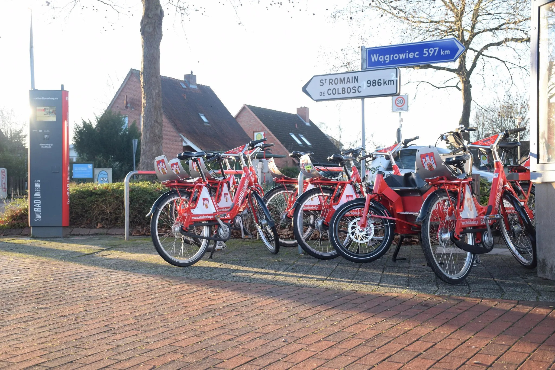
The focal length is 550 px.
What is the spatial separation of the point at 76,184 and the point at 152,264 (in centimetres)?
530

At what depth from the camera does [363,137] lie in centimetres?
777

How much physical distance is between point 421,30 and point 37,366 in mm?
17172

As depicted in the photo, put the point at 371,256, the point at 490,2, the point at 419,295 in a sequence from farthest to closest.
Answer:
the point at 490,2 → the point at 371,256 → the point at 419,295

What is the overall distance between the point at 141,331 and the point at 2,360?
2.90 ft

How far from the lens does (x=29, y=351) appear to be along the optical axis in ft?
11.2

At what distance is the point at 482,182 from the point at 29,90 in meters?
7.71

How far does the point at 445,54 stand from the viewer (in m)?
8.13

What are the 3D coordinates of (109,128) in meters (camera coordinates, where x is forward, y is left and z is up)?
(28.31, 8.63, 2.90)

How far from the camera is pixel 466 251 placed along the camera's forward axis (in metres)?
5.12

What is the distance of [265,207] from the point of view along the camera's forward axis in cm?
669

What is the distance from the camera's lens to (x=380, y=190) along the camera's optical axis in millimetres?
5742

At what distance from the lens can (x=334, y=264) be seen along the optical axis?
20.7 ft

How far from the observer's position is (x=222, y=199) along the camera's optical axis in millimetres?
6645

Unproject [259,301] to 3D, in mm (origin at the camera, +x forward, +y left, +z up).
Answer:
(4617, 148, -972)

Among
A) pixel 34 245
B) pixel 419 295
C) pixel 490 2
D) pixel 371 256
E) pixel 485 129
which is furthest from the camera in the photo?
pixel 485 129

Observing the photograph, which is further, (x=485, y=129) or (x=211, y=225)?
(x=485, y=129)

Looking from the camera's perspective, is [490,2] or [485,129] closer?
[490,2]

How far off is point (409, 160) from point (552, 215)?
5723mm

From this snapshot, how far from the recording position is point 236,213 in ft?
21.8

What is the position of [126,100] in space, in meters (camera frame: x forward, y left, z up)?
(38.12, 10.41, 5.83)

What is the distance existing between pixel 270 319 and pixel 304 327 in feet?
1.10

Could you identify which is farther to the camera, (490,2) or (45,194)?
(490,2)
